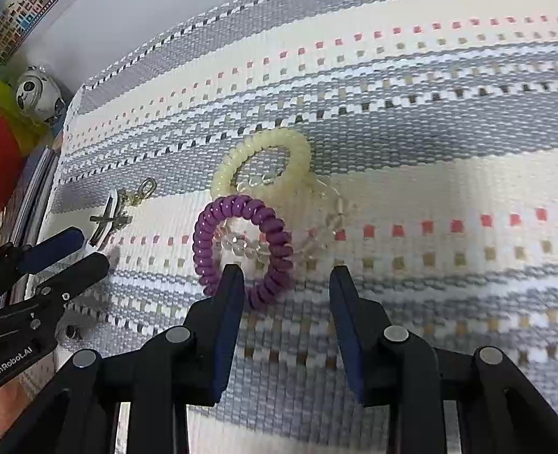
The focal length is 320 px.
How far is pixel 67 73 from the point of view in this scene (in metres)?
0.351

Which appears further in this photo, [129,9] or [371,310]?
[129,9]

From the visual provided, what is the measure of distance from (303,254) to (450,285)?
6.6cm

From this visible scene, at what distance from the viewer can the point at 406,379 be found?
2.58 inches

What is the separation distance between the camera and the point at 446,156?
0.127m

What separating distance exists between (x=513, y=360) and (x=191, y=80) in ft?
0.888

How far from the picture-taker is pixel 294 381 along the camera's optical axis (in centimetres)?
12.6

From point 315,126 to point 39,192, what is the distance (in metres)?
0.331

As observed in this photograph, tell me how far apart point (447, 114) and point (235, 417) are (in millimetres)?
176

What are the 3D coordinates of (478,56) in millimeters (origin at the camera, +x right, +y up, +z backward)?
(108, 89, -131)

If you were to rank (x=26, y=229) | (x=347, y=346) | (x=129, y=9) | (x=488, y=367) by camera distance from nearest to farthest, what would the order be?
(x=488, y=367), (x=347, y=346), (x=129, y=9), (x=26, y=229)

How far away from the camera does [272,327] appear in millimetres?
139

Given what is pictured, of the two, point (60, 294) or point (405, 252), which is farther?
point (60, 294)

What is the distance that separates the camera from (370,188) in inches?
5.51

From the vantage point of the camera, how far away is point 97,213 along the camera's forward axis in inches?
9.35

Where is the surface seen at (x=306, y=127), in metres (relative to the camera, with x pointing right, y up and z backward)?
(0.015, 0.054, -0.167)

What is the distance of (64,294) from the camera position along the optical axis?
0.161 meters

